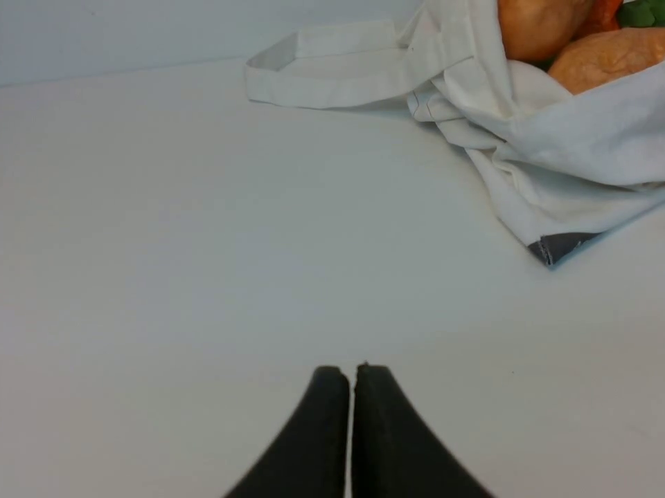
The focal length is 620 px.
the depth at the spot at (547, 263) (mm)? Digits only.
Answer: 316
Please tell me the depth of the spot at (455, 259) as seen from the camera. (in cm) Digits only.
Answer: 33.8
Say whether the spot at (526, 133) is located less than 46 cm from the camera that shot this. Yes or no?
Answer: Yes
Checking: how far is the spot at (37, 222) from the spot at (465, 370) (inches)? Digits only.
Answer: 11.0
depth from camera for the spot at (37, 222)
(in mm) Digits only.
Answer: 395
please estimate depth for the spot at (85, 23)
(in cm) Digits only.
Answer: 52.5
